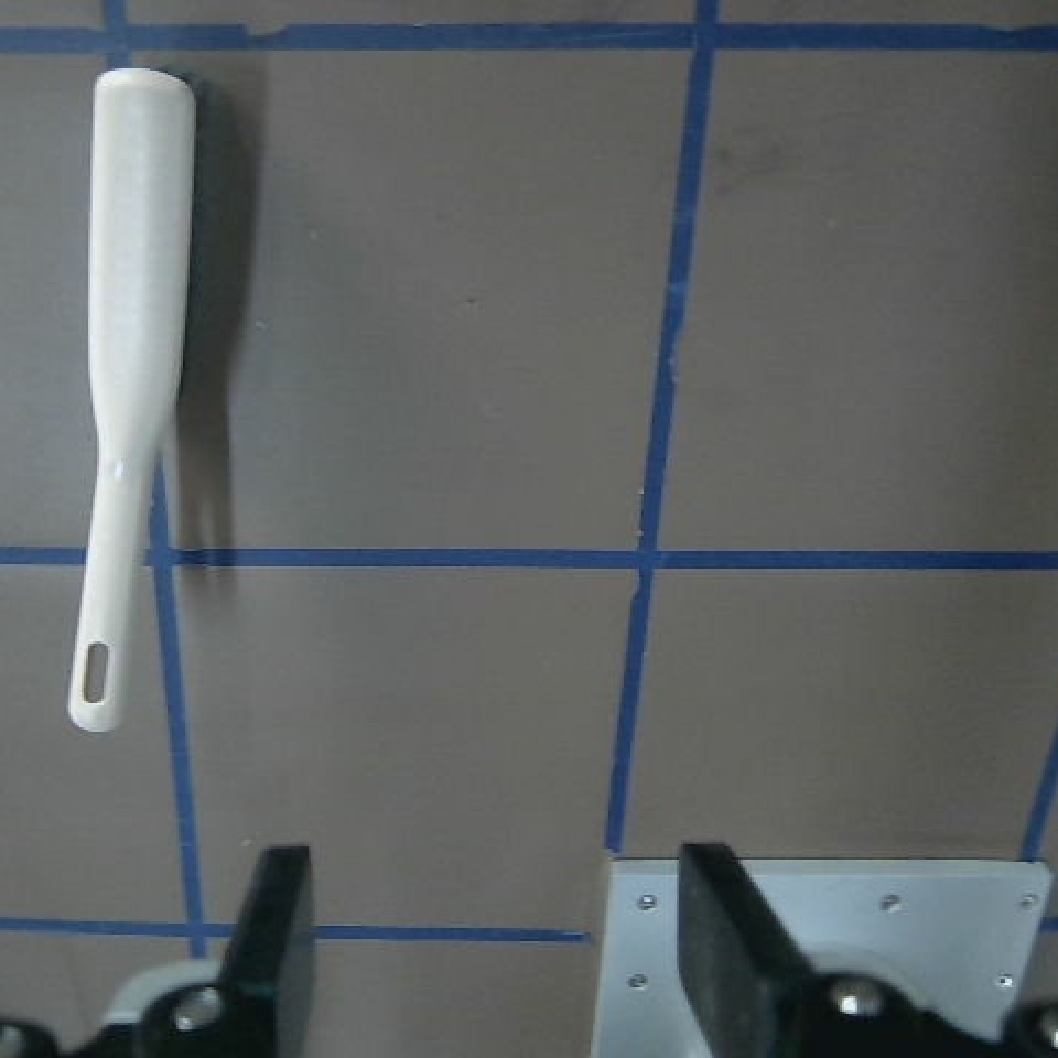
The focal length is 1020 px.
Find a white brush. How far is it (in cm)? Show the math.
Location: (142, 133)
Edges: (119, 718), (146, 71)
Span in the image = √((146 - 119)² + (718 - 71)²) = 648 px
True span ≈ 26.8 cm
Depth = focal length · true span / span in the image = 1020 · 26.8 / 648 = 42.2 cm
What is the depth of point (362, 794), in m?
0.571
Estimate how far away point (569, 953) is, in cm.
61.5
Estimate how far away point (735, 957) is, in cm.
12.9
